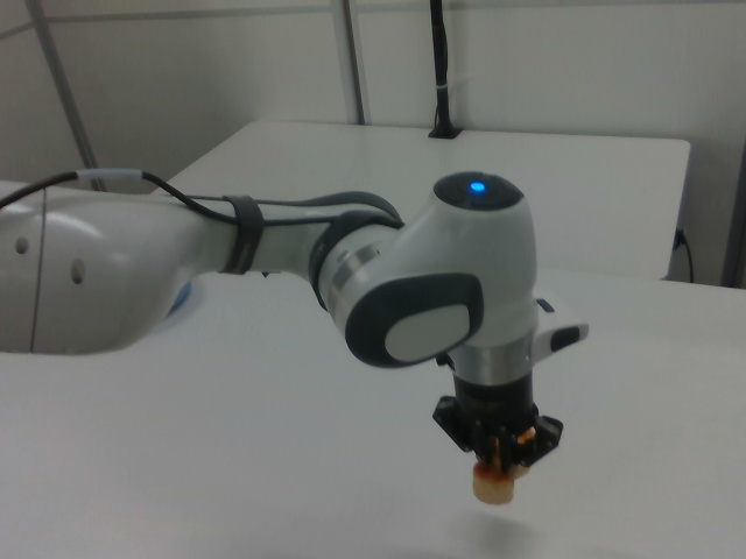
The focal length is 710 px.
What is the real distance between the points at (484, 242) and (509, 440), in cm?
25.2
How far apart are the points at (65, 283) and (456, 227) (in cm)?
27.1
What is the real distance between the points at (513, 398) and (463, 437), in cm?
11.1
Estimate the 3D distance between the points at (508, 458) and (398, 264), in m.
0.294
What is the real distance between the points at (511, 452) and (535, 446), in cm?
2.6
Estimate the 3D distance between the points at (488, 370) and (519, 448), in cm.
15.6
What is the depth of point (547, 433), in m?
0.683
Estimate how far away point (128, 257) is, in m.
0.438
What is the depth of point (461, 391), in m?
0.659
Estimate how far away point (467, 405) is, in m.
0.662
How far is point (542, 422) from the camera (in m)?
0.684
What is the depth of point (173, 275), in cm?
47.8
